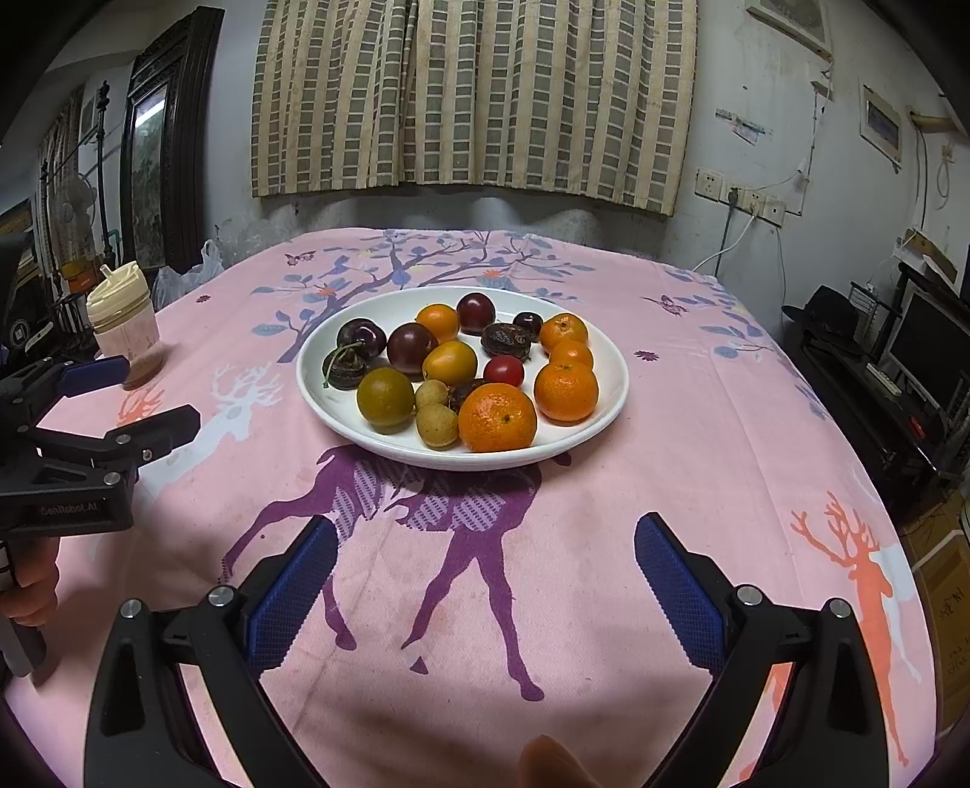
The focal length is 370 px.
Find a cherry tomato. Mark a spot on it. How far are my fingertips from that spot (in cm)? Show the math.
Where the fingertips would meet: pixel (490, 515), depth ≈ 12.9 cm
Cherry tomato: pixel (503, 368), depth ≈ 26.9 cm
Ahead = object depth - fingertip depth = 26.9 - 12.9 = 14.0 cm
Right of the fingertips ≈ 1.0 cm
Down from the fingertips ≈ -6.9 cm
Total distance = √(ahead² + right² + down²) = √(14.0² + 1.0² + (-6.9)²) = 15.6 cm
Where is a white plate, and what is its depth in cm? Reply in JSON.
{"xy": [388, 310], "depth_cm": 35.7}
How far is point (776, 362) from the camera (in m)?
0.356
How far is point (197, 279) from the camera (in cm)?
96.1
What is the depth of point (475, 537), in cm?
19.2
